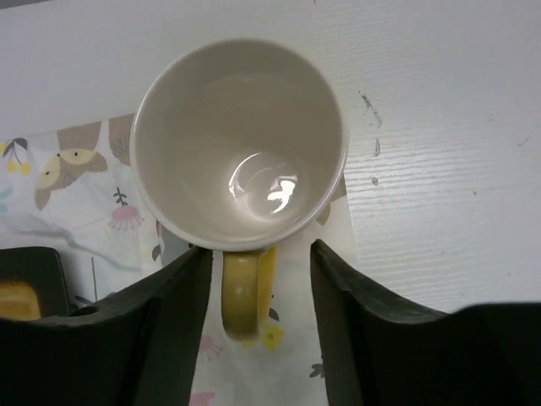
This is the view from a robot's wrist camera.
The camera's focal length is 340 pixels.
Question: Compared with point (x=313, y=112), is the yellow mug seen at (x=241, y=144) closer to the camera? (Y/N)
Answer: N

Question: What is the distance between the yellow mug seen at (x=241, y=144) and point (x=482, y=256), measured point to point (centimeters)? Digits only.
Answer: 16.0

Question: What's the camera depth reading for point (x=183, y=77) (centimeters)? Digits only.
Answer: 12.9

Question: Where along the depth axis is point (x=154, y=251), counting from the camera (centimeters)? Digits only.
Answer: 22.1

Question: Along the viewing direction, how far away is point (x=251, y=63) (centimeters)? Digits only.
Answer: 13.2

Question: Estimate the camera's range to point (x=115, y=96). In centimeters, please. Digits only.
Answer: 24.0

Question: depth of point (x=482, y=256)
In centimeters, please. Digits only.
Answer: 20.2

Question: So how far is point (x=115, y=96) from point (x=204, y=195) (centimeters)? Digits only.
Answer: 13.5

